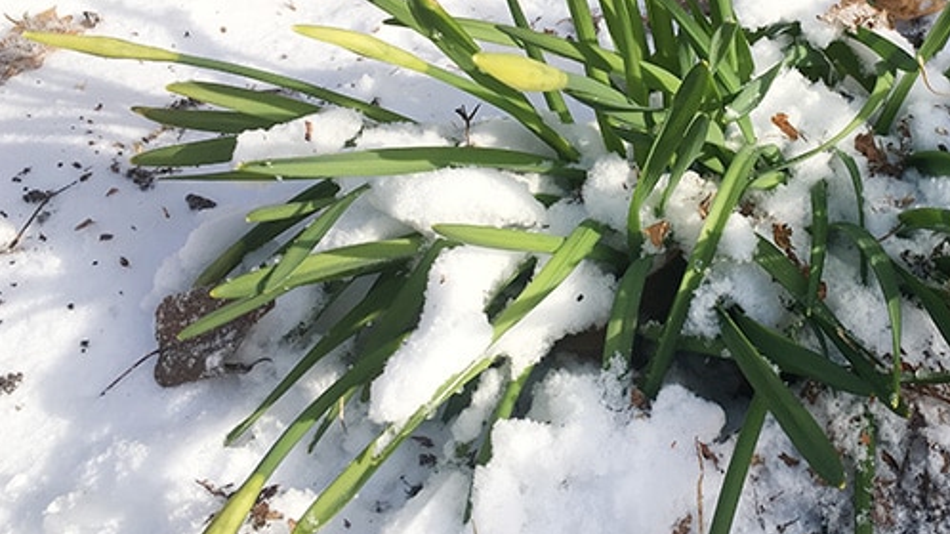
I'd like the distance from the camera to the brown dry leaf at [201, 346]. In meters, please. It's about 0.766 m away.
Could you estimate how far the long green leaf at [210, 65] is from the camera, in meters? 0.782 m from the camera.
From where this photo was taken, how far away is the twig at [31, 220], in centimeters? I'd say 84.9 cm.
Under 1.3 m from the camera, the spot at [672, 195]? Yes.
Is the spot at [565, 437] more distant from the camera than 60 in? No.
